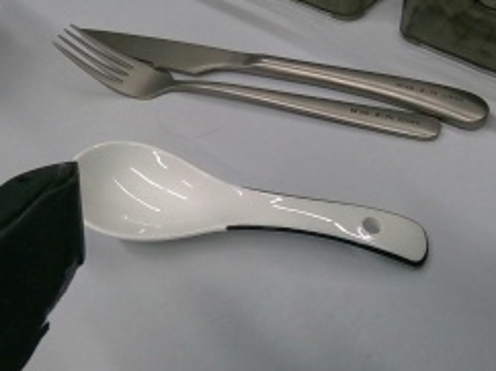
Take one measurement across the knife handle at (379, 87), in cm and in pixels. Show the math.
True size ≈ 11.0 cm
Opposite edges: (254, 56), (487, 115)
Apparent size = √((487 − 254)² + (115 − 56)²) = 240 px
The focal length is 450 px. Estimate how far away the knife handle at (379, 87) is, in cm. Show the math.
Depth = focal length × true size ÷ apparent size = 450 × 11.0 ÷ 240 = 20.6 cm
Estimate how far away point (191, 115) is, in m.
0.21
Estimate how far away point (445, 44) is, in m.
0.21
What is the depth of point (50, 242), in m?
0.07
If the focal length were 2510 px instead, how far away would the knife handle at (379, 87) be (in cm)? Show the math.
Depth = focal length × true size ÷ apparent size = 2510 × 11.0 ÷ 240 = 115.0 cm
